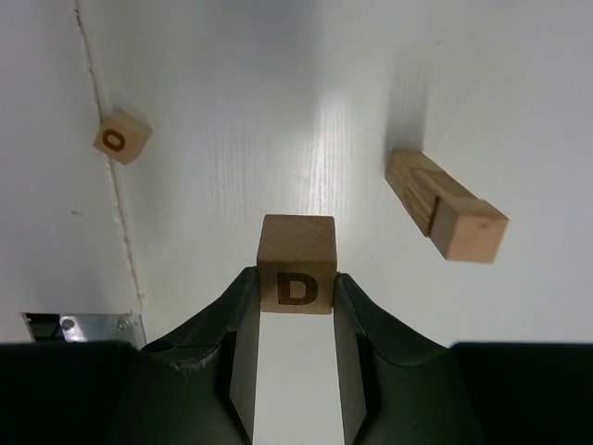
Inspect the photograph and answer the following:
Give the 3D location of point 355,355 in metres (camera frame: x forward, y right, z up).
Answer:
(0.087, 0.013, -0.031)

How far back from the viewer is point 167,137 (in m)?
0.322

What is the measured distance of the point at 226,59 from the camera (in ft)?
0.971

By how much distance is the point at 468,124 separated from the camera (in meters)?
0.323

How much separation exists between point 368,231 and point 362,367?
296mm

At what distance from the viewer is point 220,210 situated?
35.4cm

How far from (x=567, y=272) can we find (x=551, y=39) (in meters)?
0.241

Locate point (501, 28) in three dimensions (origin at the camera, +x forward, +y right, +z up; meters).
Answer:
(0.290, 0.160, 0.160)

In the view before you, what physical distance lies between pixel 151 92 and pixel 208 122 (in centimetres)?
5.2

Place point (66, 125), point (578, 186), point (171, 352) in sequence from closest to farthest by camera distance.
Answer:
point (171, 352) < point (66, 125) < point (578, 186)

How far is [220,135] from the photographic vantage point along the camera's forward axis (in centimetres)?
32.3

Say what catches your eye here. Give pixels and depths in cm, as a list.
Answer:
- tower [445, 207]: 21.4 cm

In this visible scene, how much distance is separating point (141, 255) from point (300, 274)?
29.1 cm

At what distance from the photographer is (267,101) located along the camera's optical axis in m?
0.311

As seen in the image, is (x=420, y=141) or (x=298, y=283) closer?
(x=298, y=283)

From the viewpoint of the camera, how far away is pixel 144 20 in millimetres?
282

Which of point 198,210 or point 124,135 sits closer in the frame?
point 124,135

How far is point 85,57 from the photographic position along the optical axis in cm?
28.9
